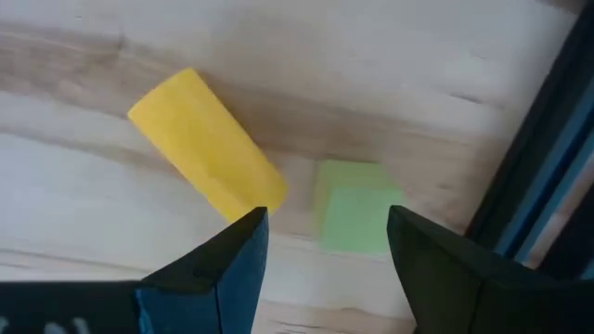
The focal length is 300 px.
If the gripper ignored the item closer to the image's top edge, which of the green cube at 357,191 or the yellow arch block at 180,115 would it pick? Answer: the green cube
Would cropping away the right half of this picture keep the yellow arch block at 180,115 in view? Answer: yes
Which of the green cube at 357,191 or the yellow arch block at 180,115 would come nearer the other if slid leftward in the camera's view? Answer: the green cube
Which of the yellow arch block at 180,115 or the green cube at 357,191 would a wiper moving downward from the image's top border reach sooner? Answer: the yellow arch block
